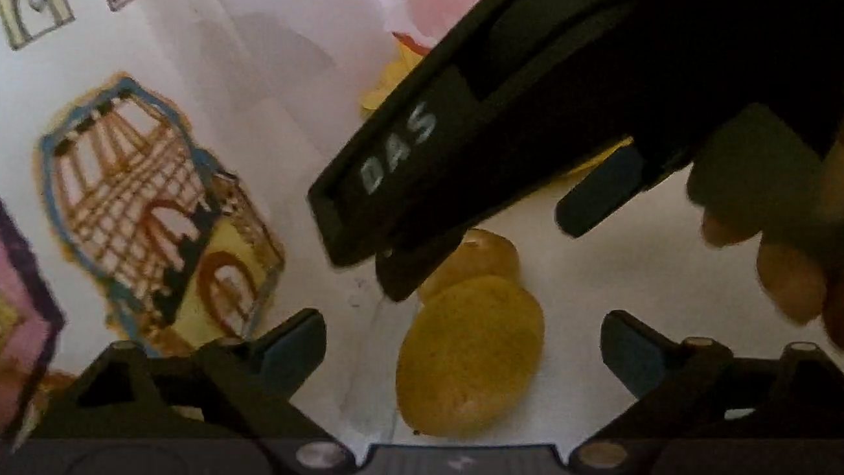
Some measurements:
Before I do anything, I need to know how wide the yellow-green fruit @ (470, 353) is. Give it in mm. about 50 mm
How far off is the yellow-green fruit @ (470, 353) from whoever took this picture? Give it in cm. about 16.4 cm
